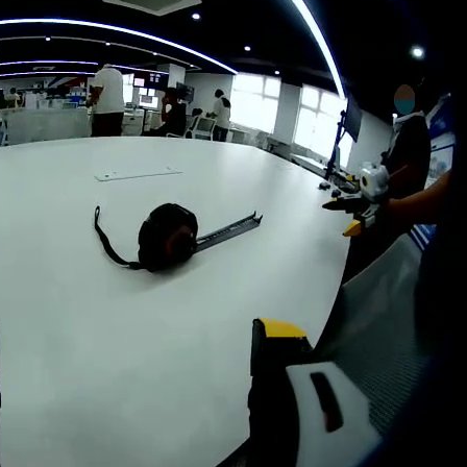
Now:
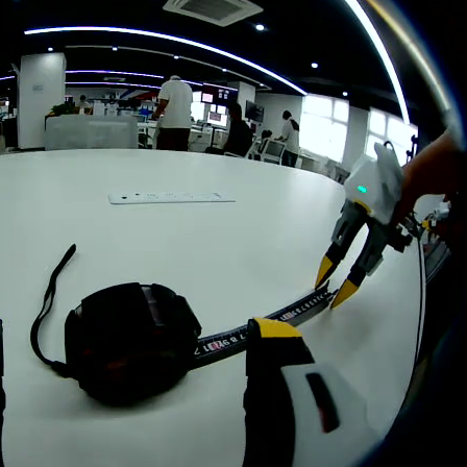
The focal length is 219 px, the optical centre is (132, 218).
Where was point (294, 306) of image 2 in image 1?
[236, 224]
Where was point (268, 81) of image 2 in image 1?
[199, 63]
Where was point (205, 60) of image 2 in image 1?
[137, 46]
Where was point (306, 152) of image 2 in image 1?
[237, 126]
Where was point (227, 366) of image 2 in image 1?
[212, 251]
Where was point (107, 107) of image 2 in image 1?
[38, 97]
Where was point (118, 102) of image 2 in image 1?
[46, 91]
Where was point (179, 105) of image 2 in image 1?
[113, 91]
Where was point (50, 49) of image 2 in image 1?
out of view
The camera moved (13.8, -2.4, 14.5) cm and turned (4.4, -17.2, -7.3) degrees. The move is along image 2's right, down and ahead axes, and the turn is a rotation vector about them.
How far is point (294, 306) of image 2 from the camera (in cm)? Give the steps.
Match in image 1: (236, 224)
Lens distortion: too large to triangulate
Estimated depth ≈ 18.6 cm
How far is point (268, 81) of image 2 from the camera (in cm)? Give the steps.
Match in image 1: (199, 63)
Lens distortion: too large to triangulate
Estimated depth ≈ 432.2 cm
